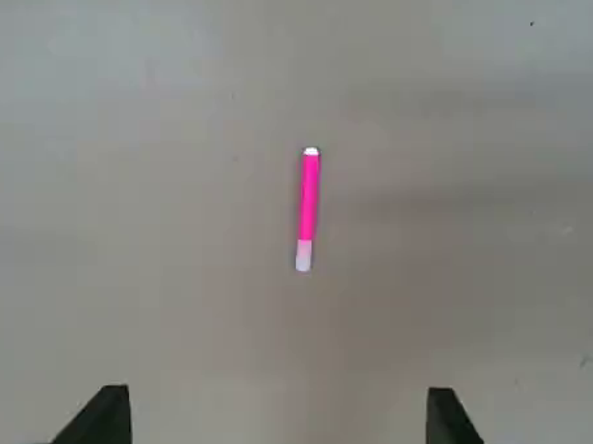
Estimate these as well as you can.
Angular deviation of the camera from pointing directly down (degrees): 17 degrees
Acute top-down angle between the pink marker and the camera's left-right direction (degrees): 87 degrees
